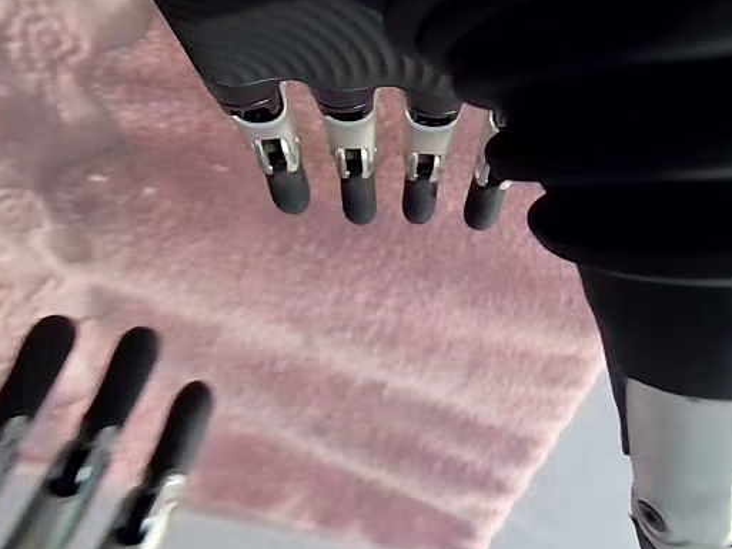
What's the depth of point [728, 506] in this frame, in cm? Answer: 5.8 centimeters
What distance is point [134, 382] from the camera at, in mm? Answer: 125 millimeters
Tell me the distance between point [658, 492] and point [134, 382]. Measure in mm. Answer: 129 millimeters
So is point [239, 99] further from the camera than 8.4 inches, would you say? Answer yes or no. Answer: no
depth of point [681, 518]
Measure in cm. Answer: 6.7 centimeters
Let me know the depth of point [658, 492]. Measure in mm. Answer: 67 millimeters
